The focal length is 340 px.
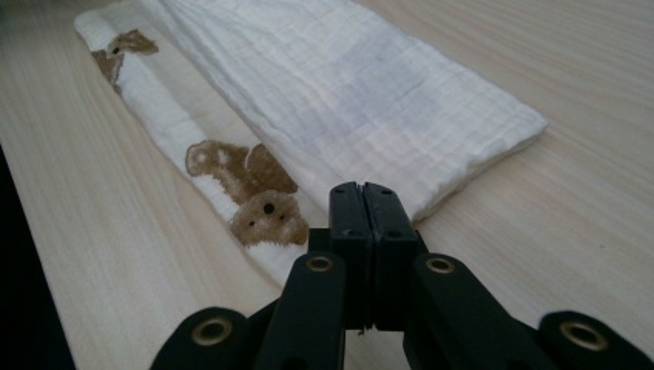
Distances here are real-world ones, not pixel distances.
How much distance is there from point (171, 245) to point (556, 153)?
7.11 inches

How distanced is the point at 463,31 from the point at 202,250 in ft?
0.660

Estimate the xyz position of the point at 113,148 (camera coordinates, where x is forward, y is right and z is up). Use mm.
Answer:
(182, -116, 20)

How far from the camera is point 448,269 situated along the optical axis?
0.069m

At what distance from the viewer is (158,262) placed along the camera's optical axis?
5.62 inches

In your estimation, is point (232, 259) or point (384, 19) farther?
point (384, 19)

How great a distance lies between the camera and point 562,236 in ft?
0.440

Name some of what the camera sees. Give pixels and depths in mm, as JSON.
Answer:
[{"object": "cloth", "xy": [347, 93], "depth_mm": 186}]

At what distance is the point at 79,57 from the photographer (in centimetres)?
23.4

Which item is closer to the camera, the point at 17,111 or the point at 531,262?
the point at 531,262

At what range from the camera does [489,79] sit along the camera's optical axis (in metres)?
0.188

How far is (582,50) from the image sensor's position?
0.195 metres

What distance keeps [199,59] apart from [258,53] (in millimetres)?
39

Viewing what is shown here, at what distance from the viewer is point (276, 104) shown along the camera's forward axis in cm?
18.5

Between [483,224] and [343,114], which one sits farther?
[343,114]

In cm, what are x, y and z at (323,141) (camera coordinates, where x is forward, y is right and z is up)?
(17.0, -0.2, 2.2)

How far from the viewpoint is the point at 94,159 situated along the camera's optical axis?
17.9cm

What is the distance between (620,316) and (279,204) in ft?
0.440
